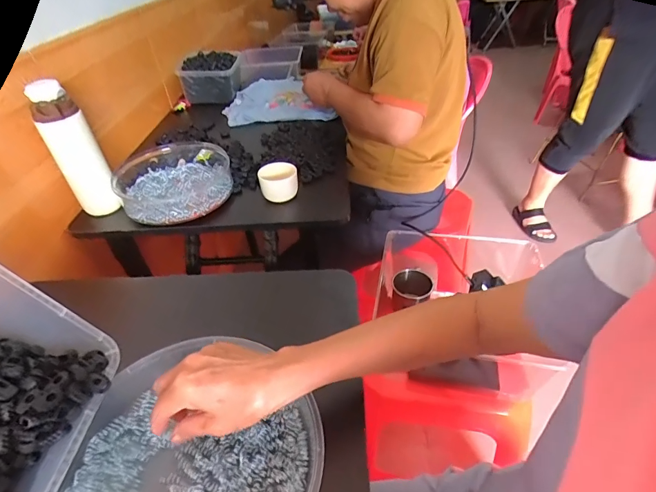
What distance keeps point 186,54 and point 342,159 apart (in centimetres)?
67.1

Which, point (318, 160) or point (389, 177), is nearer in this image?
point (318, 160)

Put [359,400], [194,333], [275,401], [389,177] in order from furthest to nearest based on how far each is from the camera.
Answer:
1. [389,177]
2. [194,333]
3. [359,400]
4. [275,401]

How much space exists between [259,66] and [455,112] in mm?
1134

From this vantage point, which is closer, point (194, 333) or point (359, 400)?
point (359, 400)

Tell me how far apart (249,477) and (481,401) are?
498 mm

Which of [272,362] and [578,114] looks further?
[578,114]

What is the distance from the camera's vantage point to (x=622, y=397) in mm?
199

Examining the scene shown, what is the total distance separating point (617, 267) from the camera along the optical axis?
238 millimetres

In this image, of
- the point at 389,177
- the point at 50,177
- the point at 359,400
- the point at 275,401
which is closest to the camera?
the point at 275,401

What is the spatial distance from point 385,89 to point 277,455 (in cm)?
64.6

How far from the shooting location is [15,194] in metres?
0.625

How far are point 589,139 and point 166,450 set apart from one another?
5.543 feet

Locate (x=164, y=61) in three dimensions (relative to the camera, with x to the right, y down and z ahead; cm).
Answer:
(-45.3, -50.8, 106.0)

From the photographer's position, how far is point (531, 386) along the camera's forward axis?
65.8 cm

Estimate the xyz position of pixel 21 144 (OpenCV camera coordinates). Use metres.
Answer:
(-0.491, -0.162, 0.616)

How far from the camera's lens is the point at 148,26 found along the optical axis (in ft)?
3.233

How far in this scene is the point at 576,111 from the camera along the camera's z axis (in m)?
1.349

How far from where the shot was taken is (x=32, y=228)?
25.32 inches

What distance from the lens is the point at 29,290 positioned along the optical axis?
0.351 meters

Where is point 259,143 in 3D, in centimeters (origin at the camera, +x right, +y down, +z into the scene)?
(-15.8, -23.8, 89.2)

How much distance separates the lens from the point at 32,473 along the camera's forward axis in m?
0.324

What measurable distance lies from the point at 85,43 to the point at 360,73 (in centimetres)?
69.2
